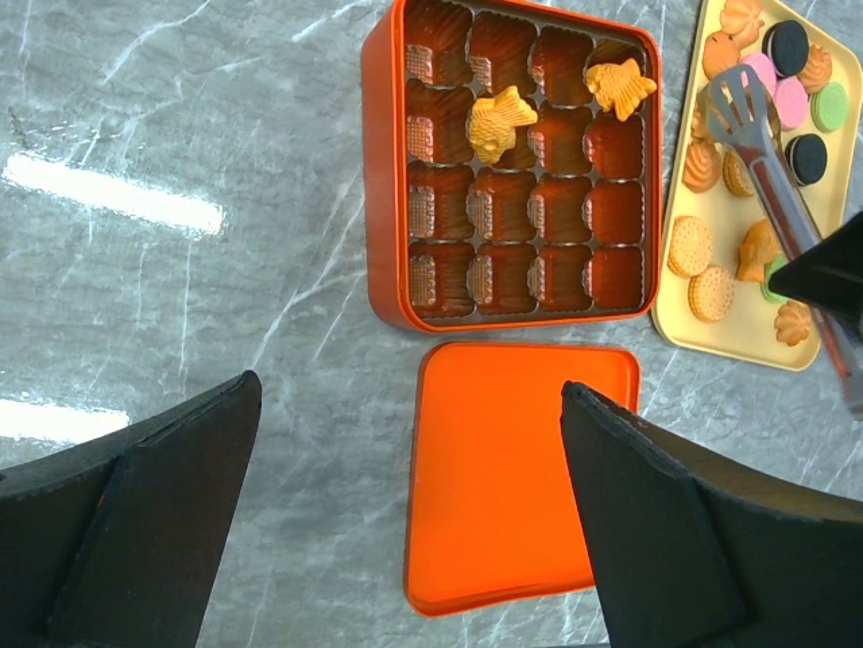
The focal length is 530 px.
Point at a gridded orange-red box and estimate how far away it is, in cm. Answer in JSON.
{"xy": [380, 177], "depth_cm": 29.5}
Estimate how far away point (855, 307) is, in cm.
30.4
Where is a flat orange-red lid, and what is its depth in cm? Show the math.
Pixel: (519, 473)
Opposite edges: (515, 598), (530, 343)
Size in pixels = √((530 - 515)² + (598 - 343)²) = 255 px
Actual size ≈ 18.7 cm
Distance from the camera = focal length · actual size / size in pixels = 530 · 18.7 / 255 = 38.9 cm
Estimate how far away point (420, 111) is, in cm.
32.0
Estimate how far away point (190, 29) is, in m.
0.279
